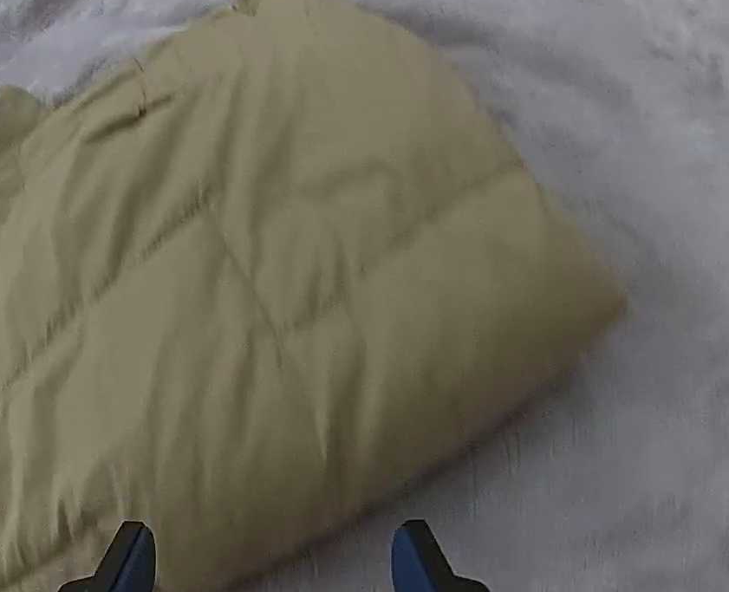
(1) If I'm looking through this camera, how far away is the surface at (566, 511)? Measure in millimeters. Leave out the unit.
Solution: 149
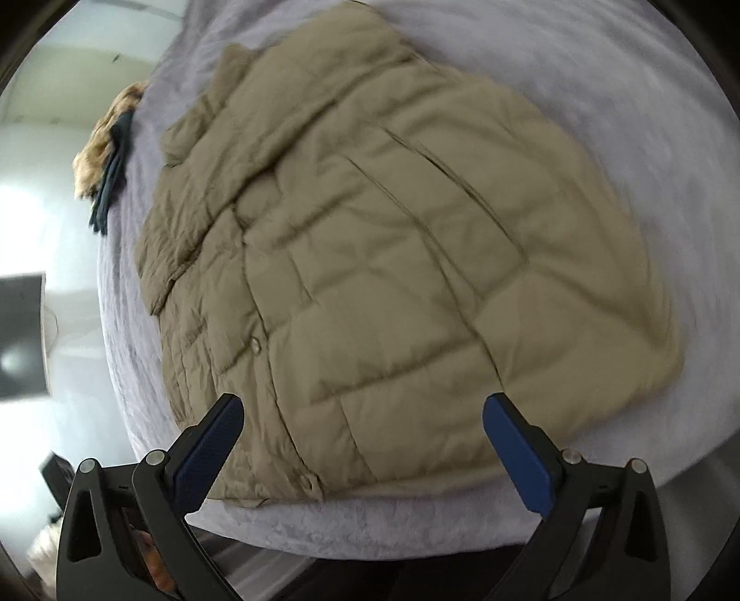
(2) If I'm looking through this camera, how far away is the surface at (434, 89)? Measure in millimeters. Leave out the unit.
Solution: 156
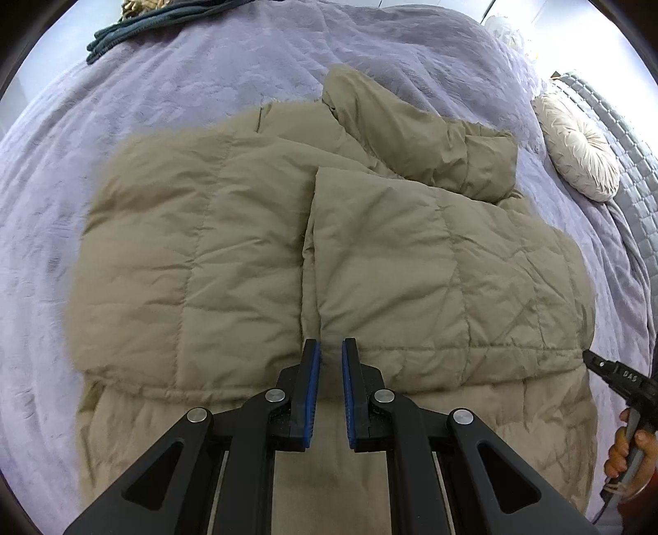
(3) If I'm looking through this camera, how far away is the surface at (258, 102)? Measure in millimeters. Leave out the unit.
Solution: 217
